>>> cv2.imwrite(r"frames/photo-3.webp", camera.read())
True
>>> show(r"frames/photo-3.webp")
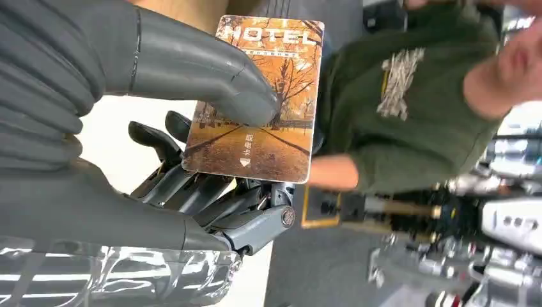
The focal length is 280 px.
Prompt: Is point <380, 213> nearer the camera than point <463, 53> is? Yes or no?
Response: No.

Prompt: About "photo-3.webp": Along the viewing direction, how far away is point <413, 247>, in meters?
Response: Somewhere near 1.81 m.

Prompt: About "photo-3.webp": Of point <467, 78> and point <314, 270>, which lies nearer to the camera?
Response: point <467, 78>

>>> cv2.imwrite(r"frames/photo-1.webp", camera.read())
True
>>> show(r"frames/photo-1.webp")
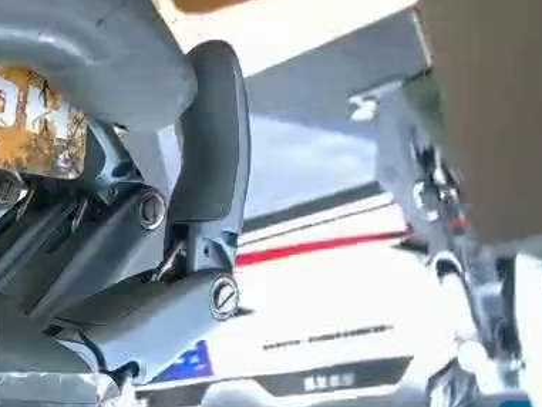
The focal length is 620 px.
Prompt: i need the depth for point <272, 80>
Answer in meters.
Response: That's 3.01 m.

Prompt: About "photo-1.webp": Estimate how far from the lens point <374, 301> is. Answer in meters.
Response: The depth is 7.48 m.

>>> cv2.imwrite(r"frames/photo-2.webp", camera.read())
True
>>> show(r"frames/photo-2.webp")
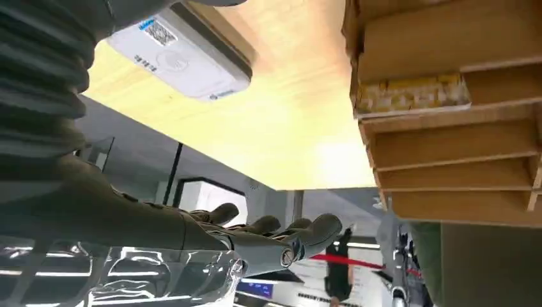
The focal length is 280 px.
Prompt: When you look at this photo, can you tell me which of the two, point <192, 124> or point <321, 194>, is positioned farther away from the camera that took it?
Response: point <321, 194>

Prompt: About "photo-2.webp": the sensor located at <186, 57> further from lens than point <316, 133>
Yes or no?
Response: No.

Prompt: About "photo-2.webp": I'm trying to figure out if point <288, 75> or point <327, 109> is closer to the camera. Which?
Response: Point <288, 75> is in front.

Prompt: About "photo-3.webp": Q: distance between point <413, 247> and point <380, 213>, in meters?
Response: approx 0.31 m

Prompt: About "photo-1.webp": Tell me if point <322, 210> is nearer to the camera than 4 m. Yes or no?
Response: No.

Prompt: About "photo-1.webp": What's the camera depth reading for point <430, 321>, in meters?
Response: Around 7.29 m.

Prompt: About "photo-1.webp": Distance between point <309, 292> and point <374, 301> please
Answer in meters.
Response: Straight line: 0.77 m.

